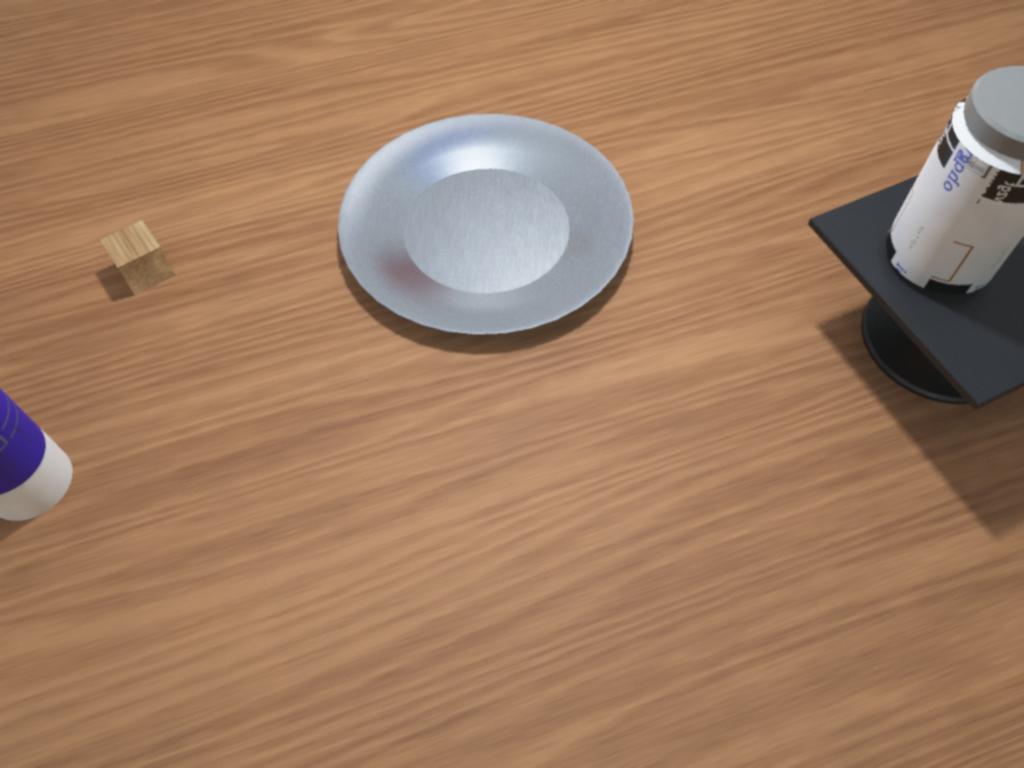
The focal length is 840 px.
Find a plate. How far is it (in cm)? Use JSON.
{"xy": [485, 223], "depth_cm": 72.7}
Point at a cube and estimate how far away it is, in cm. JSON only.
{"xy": [138, 257], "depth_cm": 66.9}
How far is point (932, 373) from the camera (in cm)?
63.8
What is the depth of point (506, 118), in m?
0.773
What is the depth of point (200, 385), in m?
0.647
